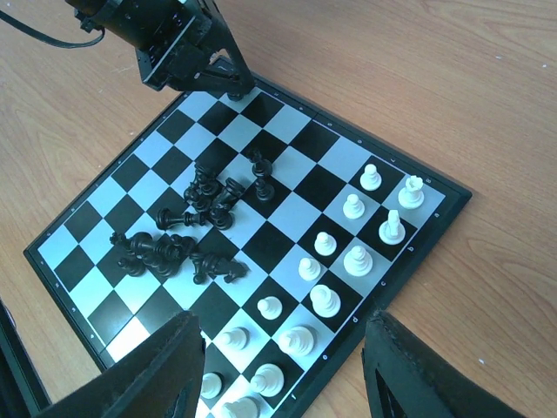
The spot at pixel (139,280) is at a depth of 11 in.
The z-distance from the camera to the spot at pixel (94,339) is 11 in.
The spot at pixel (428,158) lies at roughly 11 in from the camera.
